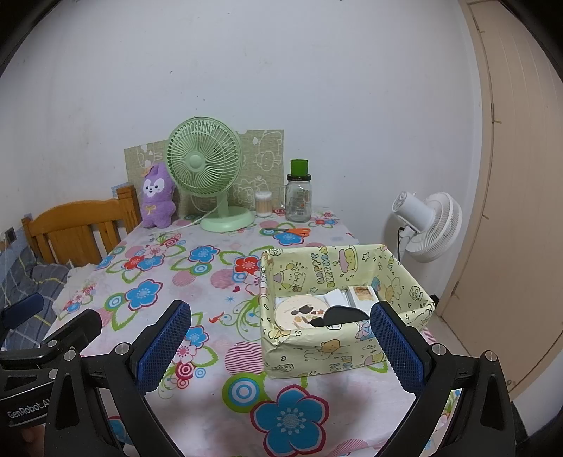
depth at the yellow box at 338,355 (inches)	7.9
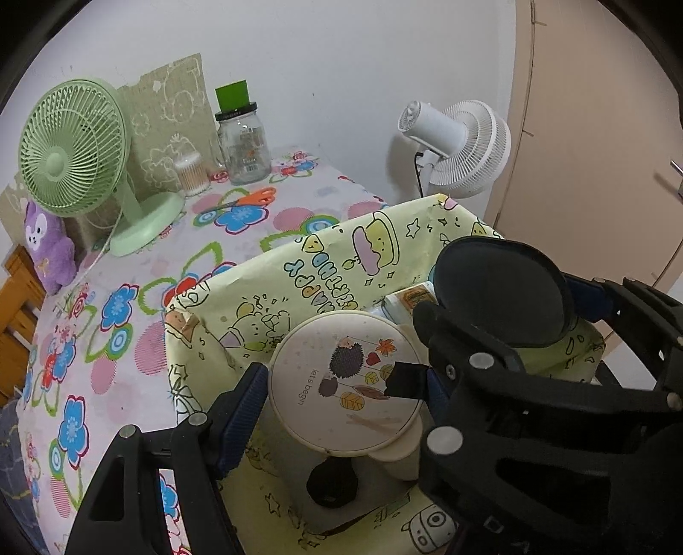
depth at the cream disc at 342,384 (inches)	4.4
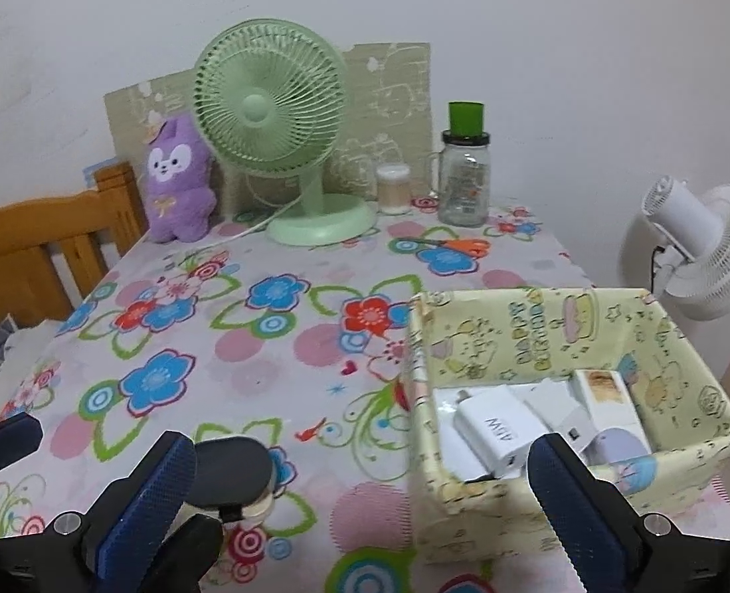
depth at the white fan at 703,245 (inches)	21.8
